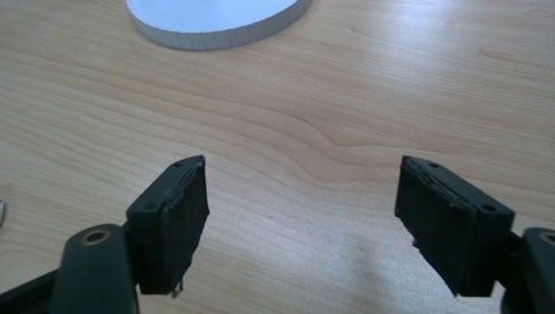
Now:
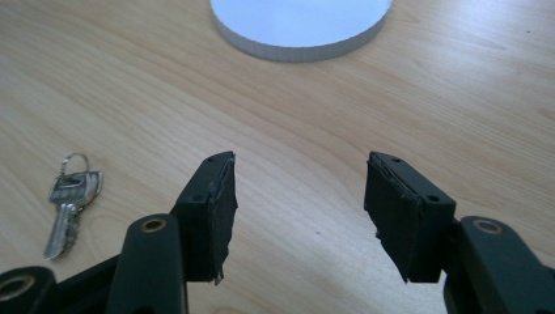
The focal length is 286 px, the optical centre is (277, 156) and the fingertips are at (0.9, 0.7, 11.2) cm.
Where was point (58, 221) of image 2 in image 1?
out of view
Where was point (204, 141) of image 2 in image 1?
[131, 144]
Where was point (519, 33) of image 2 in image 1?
out of view
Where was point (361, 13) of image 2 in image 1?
out of view
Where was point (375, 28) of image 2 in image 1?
[302, 2]
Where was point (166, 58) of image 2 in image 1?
[84, 67]
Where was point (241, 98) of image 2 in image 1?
[170, 93]
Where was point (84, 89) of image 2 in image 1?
out of view
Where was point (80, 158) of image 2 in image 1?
out of view
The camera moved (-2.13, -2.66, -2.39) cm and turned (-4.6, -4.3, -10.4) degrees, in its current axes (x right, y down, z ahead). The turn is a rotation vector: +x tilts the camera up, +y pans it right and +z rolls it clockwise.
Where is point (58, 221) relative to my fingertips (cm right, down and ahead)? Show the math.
In image 1: out of view, so can't triangulate
Estimated depth ≈ 17.4 cm
Right of the camera ≈ -13.5 cm
Down from the camera ≈ 4.0 cm
From the fingertips = (right, down, depth) - fingertips = (-13.5, 4.0, 17.4) - (0.9, 0.7, 11.2) = (-14.4, 3.3, 6.2) cm
Would the fingertips close on that exact spot? no
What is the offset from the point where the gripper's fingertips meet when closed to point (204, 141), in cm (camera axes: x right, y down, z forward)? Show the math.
In image 1: (131, 144)
Lens distortion: small
Without the rotation = (131, 144) rotated by (4.6, 4.3, 10.4) degrees = (162, 98)
Parallax in y = 98 - 141 = -43 px
Pixels from centre = 98 - 156 = -58 px
Depth = (focal length * move down - pixels from centre * move ahead) / parallax = (286 * (-2.66) - (-58) * (-2.39)) / (-43) = (-760.76 - 138.62) / (-43) = -899.38 / (-43) = 20.9 cm
Right of the camera = (x - centre x) * depth / focal length = (204 - 277) * 20.9 / 286 = -5.3 cm
Down from the camera = (y - centre y) * depth / focal length = (141 - 156) * 20.9 / 286 = -1.1 cm
From the fingertips = (right, down, depth) - fingertips = (-5.3, -1.1, 20.9) - (0.9, 0.7, 11.2) = (-6.2, -1.8, 9.7) cm
Would the fingertips close on that exact spot? no
